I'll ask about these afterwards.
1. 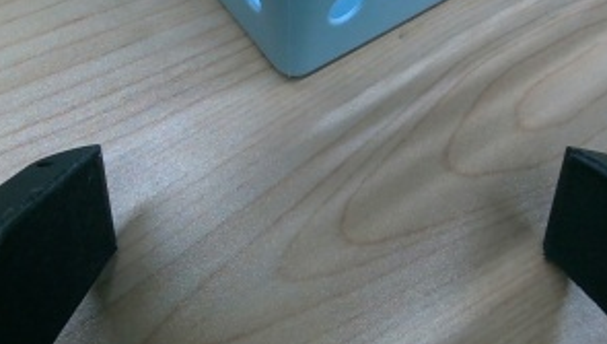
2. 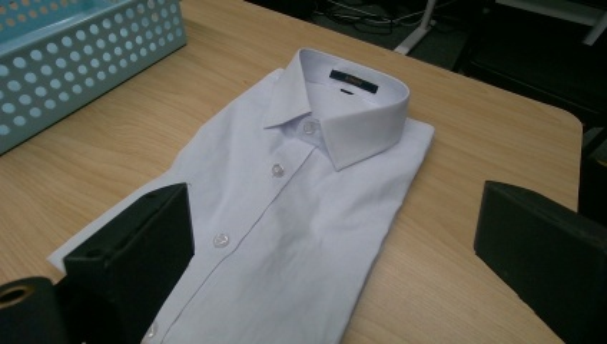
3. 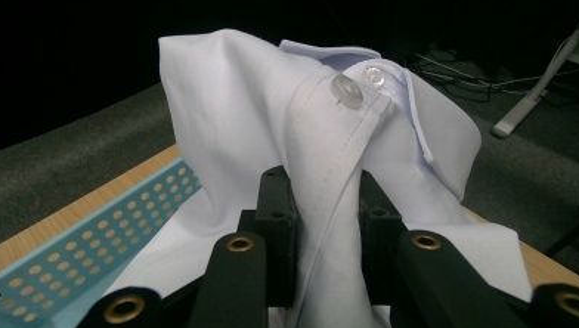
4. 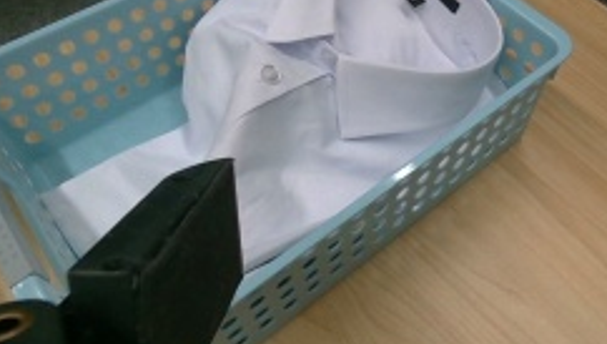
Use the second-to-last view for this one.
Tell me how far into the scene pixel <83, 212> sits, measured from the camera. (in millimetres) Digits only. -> 385
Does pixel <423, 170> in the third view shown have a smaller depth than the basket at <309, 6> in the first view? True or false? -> false
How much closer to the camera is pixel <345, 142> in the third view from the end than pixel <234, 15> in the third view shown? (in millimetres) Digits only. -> 1307
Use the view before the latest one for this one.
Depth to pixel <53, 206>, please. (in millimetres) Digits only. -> 1157
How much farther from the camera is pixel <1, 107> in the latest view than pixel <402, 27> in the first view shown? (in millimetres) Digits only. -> 221
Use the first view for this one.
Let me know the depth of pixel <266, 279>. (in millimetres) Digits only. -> 96
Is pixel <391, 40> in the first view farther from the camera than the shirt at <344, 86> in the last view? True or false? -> false
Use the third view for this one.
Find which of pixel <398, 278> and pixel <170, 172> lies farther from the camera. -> pixel <170, 172>
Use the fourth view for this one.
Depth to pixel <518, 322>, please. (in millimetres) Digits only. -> 290
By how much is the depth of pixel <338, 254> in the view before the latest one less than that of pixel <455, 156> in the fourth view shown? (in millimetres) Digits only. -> 218
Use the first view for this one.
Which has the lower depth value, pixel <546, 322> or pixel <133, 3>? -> pixel <546, 322>
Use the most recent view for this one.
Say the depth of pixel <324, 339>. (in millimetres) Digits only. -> 298
